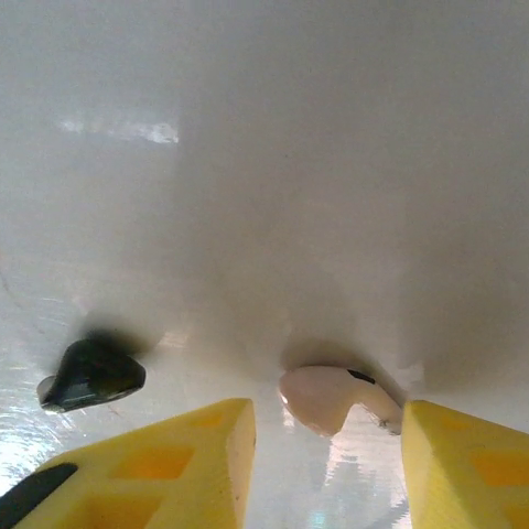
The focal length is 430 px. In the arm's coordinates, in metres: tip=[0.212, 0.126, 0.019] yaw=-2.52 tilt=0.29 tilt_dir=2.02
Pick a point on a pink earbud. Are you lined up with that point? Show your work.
Pink earbud: pixel (325, 399)
Spot straight below the gripper: (329, 419)
Offset right in the image ~ 0.000 m
Offset up in the image ~ 0.009 m
Image right, in the arm's axes = (cos(yaw), sin(yaw)) = (cos(-2.52), sin(-2.52)) = (-0.813, -0.582)
Image up, in the arm's axes = (-sin(yaw), cos(yaw)) = (0.582, -0.813)
Move = offset right * image right + offset up * image up = 0.000 * (-0.813, -0.582) + 0.009 * (0.582, -0.813) = (0.005, -0.007) m
Goal = tip + move = (0.212, 0.126) + (0.005, -0.007) = (0.217, 0.119) m
Length of the move = sqrt(0.005**2 + (-0.007)**2) = 0.009 m
Lined up (within 0.02 m)? 0.009 < 0.02, so yes
